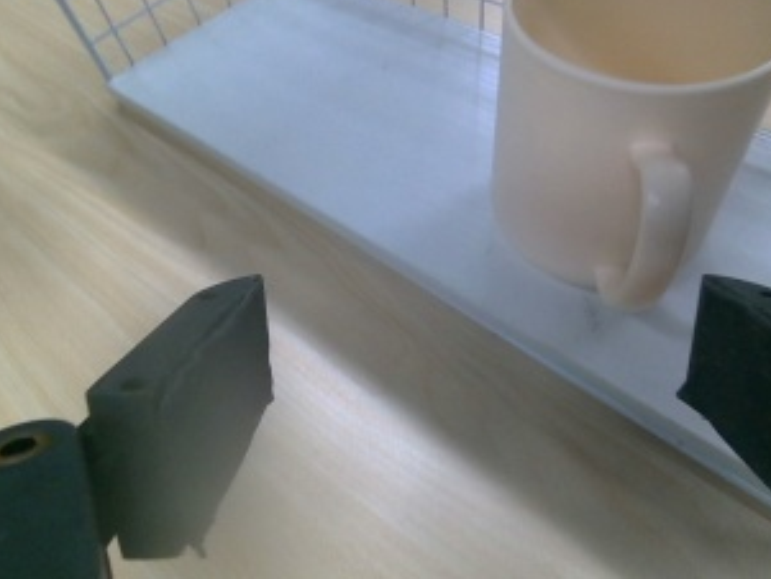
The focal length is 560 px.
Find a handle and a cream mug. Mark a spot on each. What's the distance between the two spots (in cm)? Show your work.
Handle: at (631, 288), depth ≈ 15.6 cm
Cream mug: at (651, 47), depth ≈ 19.6 cm
Gap in the image plane ≈ 8.7 cm
Depth gap = 19.6 - 15.6 = 4.0 cm
Distance = sqrt(gap in the image plane^2 + depth gap^2) = sqrt(8.7^2 + 4.0^2) = 9.6 cm
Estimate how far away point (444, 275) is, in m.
0.217
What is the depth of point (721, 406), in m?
0.091
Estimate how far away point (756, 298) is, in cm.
8.6
